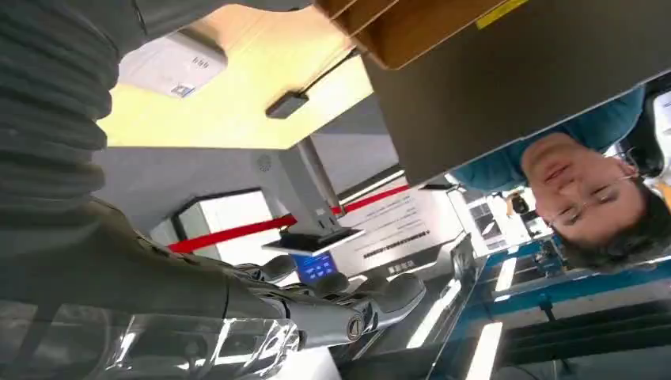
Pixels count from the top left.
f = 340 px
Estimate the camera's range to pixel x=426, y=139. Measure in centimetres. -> I'd estimate 39.8 centimetres.
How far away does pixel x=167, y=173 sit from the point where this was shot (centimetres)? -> Roughly 271.4 centimetres.
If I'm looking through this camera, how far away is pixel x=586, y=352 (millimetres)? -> 2830 millimetres or so.
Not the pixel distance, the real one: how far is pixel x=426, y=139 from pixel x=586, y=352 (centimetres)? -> Close to 343.9 centimetres.
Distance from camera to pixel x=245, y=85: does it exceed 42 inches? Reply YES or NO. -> NO
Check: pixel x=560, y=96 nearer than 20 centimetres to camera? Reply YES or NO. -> NO
